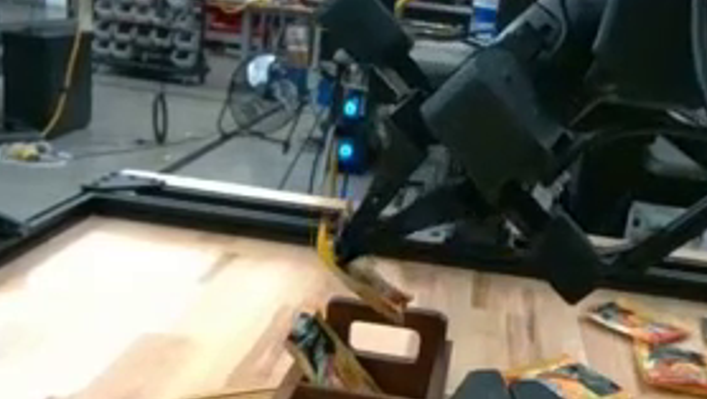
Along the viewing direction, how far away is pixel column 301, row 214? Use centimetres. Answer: 97.6 cm
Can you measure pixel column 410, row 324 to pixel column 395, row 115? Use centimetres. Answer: 14.2 cm
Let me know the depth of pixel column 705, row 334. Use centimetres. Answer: 80.0 cm
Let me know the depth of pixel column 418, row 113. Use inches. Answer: 15.7 in
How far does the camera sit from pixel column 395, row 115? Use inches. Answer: 15.8 in
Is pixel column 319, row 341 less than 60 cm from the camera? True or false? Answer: true
